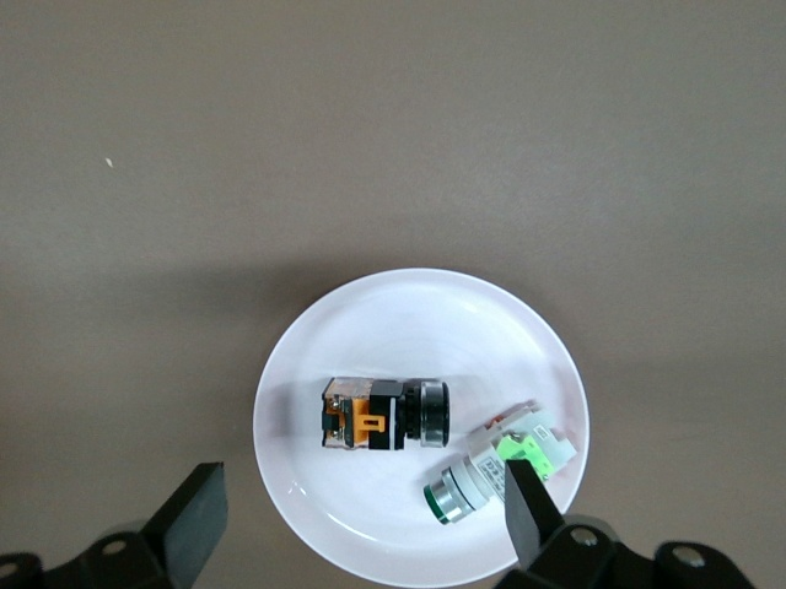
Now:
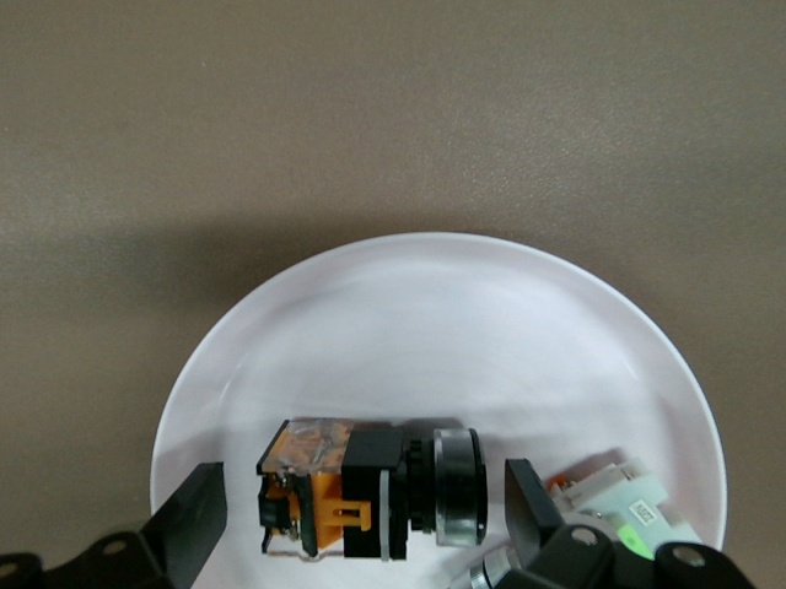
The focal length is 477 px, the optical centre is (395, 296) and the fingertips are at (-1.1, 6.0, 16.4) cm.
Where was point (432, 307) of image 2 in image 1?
[421, 311]
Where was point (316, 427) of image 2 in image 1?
[351, 381]
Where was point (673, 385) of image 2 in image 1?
[562, 361]
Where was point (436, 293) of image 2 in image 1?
[423, 304]
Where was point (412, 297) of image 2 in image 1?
[409, 306]
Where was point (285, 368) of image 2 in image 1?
[332, 347]
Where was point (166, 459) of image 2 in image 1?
[262, 399]
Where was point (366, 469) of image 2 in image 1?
[383, 396]
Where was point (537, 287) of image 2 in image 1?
[483, 301]
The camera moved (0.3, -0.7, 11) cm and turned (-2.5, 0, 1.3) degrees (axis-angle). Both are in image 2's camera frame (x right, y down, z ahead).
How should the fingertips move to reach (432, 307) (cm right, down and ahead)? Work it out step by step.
In image 1: (421, 311)
Lens distortion: small
Without the rotation = (421, 311) rotated by (2.5, 0, -1.3) degrees = (421, 290)
Shift in y = 290 - 307 = -17 px
Pixels from centre = 290 - 296 = -6 px
Depth = (focal length * move down - pixels from centre * move ahead) / shift = (477 * (-0.7) - (-6) * 11) / (-17) = (-333.9 - (-66)) / (-17) = -267.9 / (-17) = 15.8 cm
Right of the camera = (x - centre x) * depth / focal length = (432 - 395) * 15.8 / 477 = 1.2 cm
Down from the camera = (y - centre y) * depth / focal length = (307 - 296) * 15.8 / 477 = 0.4 cm
From the fingertips = (right, down, depth) - fingertips = (1.2, 0.4, 15.8) - (-1.1, 6.0, 16.4) = (2.3, -5.6, -0.6) cm
Is that point where the fingertips would close? no
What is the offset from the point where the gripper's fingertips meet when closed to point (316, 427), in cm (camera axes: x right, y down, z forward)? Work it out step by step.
In image 1: (351, 381)
Lens distortion: small
Without the rotation = (351, 381) rotated by (2.5, 0, -1.3) degrees = (353, 361)
Shift in y = 361 - 427 = -66 px
Pixels from centre = 361 - 296 = 65 px
Depth = (focal length * move down - pixels from centre * move ahead) / shift = (477 * (-0.7) - 65 * 11) / (-66) = (-333.9 - 715) / (-66) = -1048.9 / (-66) = 15.9 cm
Right of the camera = (x - centre x) * depth / focal length = (316 - 395) * 15.9 / 477 = -2.6 cm
Down from the camera = (y - centre y) * depth / focal length = (427 - 296) * 15.9 / 477 = 4.4 cm
From the fingertips = (right, down, depth) - fingertips = (-2.6, 4.4, 15.9) - (-1.1, 6.0, 16.4) = (-1.5, -1.6, -0.5) cm
Is that point where the fingertips would close? maybe
